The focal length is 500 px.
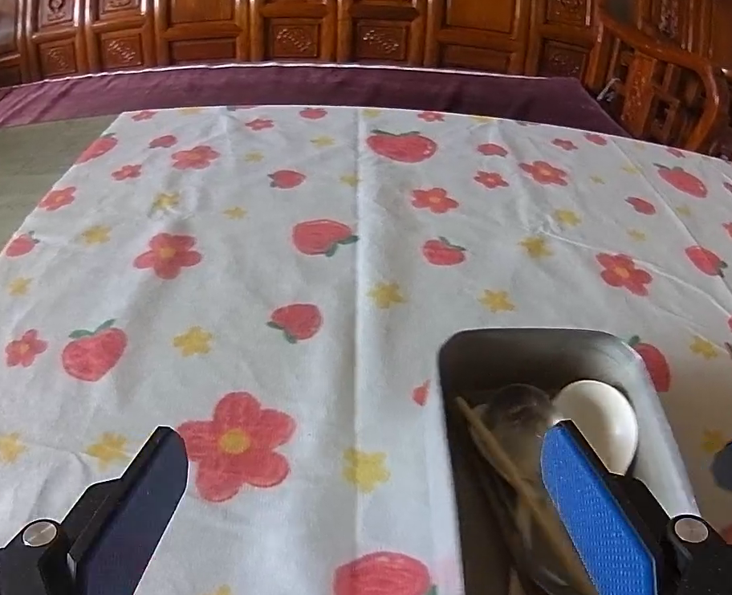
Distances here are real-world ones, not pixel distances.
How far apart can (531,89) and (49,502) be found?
3.873ft

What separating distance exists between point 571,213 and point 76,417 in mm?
462

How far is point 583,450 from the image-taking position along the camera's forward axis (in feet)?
0.322

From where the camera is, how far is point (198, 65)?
109.5 cm

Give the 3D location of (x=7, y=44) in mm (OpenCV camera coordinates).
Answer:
(-1106, -780, 1074)

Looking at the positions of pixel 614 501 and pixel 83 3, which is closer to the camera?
pixel 614 501

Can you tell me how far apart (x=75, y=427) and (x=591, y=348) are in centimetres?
31.3

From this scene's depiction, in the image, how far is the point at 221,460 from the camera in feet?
0.833

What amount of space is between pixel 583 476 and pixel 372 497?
170 millimetres

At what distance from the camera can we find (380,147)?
535 millimetres

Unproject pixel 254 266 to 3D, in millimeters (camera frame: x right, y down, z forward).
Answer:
(-86, -24, 374)

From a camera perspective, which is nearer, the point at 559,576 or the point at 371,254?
the point at 559,576

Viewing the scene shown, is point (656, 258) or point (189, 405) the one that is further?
point (656, 258)

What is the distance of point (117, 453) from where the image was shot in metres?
0.249

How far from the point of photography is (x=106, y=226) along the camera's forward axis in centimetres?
40.7

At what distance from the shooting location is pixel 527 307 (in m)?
0.356

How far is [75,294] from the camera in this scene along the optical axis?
341 mm
